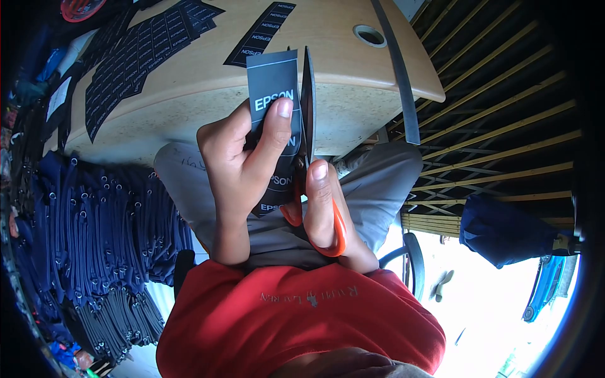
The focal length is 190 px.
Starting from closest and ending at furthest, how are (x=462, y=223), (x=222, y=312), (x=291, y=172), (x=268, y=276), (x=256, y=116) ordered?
(x=256, y=116)
(x=291, y=172)
(x=222, y=312)
(x=268, y=276)
(x=462, y=223)

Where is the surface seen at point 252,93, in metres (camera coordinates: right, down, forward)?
(-0.024, -0.061, 0.109)

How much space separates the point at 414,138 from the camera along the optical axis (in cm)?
24.0

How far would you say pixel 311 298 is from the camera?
10.98 inches

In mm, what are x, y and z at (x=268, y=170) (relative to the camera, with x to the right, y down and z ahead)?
(-18, -16, 146)

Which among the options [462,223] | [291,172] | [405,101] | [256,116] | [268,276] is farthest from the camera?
[462,223]

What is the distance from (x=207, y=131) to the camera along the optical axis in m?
0.13

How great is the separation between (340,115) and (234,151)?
1.228ft

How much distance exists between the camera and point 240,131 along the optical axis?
126mm

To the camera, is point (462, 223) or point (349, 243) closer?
point (349, 243)

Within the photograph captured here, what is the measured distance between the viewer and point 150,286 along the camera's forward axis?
89.2cm

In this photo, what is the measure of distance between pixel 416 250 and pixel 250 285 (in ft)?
1.33

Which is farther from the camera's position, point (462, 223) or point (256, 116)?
point (462, 223)

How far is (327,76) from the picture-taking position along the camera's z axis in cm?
24.7

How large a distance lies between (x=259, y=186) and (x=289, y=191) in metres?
0.04

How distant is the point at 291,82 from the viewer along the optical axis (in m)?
0.12

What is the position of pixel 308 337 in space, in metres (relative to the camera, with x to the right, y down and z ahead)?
(0.021, 0.180, 0.187)

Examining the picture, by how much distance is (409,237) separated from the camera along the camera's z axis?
42.5 cm

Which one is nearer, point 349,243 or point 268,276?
point 349,243

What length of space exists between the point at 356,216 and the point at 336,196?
0.28 meters

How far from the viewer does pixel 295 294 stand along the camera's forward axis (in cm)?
28.7

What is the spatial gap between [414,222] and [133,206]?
131.2 centimetres

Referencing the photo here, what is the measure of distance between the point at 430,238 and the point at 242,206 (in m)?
1.30
